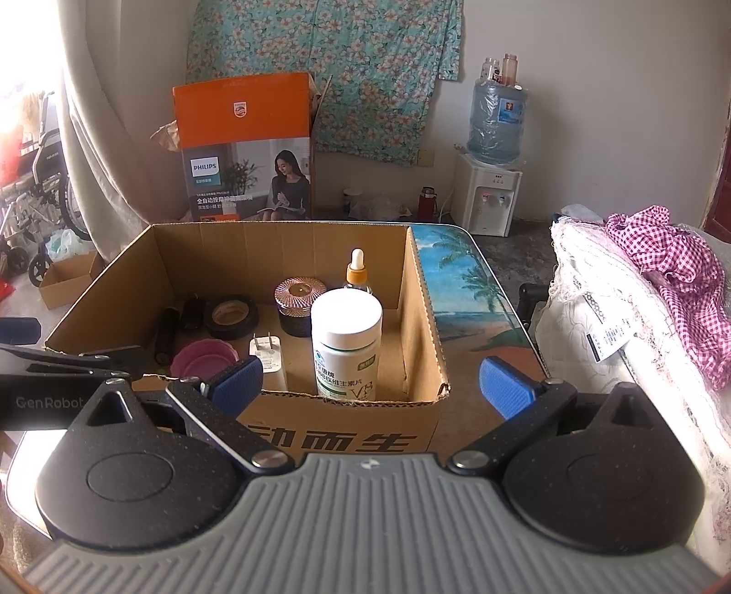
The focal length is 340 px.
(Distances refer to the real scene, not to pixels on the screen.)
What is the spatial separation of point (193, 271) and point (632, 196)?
2.44m

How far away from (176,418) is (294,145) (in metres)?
1.08

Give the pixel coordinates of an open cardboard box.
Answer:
(421, 311)

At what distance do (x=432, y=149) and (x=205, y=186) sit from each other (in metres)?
1.16

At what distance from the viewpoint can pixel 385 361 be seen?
0.35m

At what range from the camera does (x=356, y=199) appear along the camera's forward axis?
1.77 meters

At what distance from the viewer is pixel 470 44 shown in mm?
1363

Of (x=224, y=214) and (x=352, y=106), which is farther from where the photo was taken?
(x=352, y=106)

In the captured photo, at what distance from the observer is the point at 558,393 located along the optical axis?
0.256ft

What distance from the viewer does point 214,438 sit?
2.38 inches

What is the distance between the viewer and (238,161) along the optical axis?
1035mm

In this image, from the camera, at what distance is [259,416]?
197mm

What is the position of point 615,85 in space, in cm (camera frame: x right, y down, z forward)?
(143.7, -113.3, 136.3)

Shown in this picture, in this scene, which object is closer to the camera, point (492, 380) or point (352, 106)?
point (492, 380)

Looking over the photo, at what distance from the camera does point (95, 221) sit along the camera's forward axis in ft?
3.70

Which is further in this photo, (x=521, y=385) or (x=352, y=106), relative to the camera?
(x=352, y=106)

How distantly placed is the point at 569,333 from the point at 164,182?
1.65 metres

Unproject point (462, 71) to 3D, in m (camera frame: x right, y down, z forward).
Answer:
(0.467, -1.048, 1.450)

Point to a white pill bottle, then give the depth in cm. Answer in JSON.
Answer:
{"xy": [346, 343], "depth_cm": 23.7}
